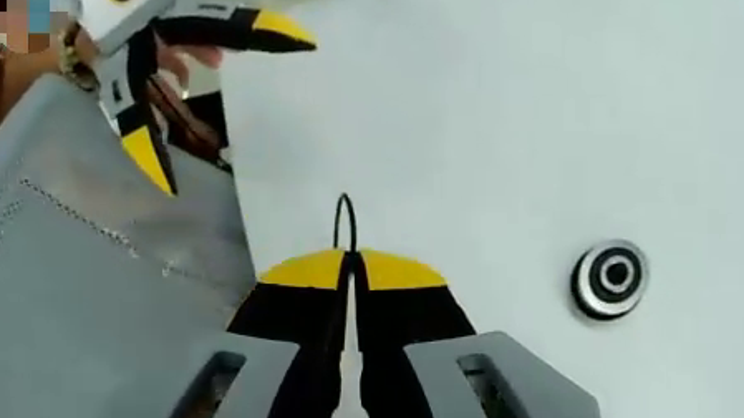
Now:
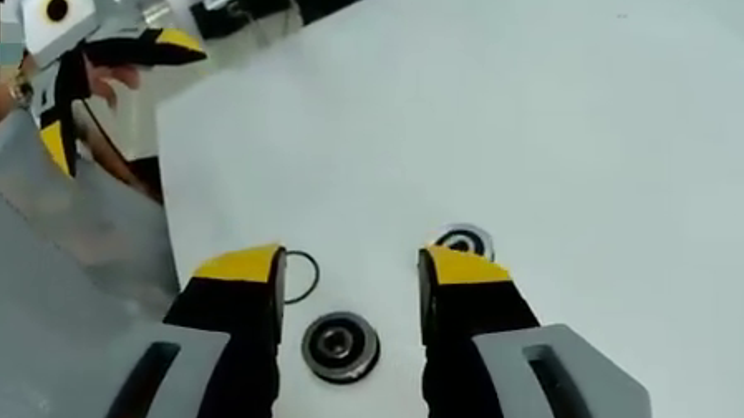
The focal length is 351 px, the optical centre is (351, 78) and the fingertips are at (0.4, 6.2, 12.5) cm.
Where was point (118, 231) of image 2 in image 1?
[180, 197]
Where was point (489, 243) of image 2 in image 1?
[646, 264]
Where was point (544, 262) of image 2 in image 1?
[680, 274]
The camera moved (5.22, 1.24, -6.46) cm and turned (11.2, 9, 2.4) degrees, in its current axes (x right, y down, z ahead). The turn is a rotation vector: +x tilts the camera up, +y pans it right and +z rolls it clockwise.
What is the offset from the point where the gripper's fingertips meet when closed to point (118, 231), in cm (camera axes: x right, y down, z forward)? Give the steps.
Same point in image 1: (180, 197)
Lens distortion: too large to triangulate
Depth ≈ 24.2 cm
Right of the camera ≈ -21.0 cm
Down from the camera ≈ 13.7 cm
From the fingertips = (right, down, depth) − fingertips = (-21.0, 13.7, 24.2) − (0.4, 6.2, 12.5) = (-21.4, 7.5, 11.7) cm
Is that point where the fingertips would close? no
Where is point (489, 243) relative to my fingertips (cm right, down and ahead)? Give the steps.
Same point in image 1: (646, 264)
Lens distortion: too large to triangulate
Depth ≈ 17.6 cm
Right of the camera ≈ 8.0 cm
Down from the camera ≈ 9.5 cm
From the fingertips = (right, down, depth) − fingertips = (8.0, 9.5, 17.6) − (0.4, 6.2, 12.5) = (7.6, 3.3, 5.1) cm
Is that point where the fingertips would close? no
